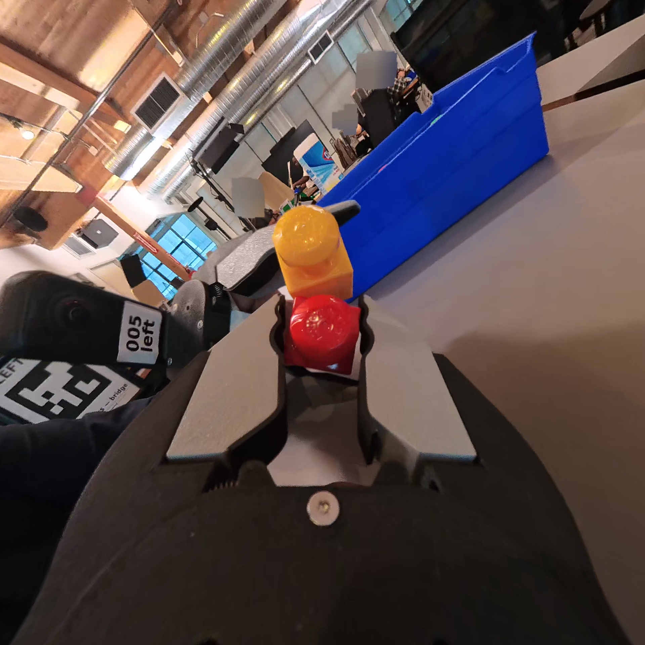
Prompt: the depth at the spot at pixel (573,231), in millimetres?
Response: 191 millimetres

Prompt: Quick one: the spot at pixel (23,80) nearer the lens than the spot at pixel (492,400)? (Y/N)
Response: N

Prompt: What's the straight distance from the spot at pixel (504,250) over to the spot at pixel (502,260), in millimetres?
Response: 14 millimetres

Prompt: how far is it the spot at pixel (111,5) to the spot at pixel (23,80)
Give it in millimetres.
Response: 1211 millimetres

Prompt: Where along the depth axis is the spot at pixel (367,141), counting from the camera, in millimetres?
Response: 4962 millimetres

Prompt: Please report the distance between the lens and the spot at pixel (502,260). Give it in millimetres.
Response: 220 millimetres

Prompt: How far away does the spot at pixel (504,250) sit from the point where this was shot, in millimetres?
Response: 227 millimetres

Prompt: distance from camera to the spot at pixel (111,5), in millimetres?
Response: 2779 millimetres

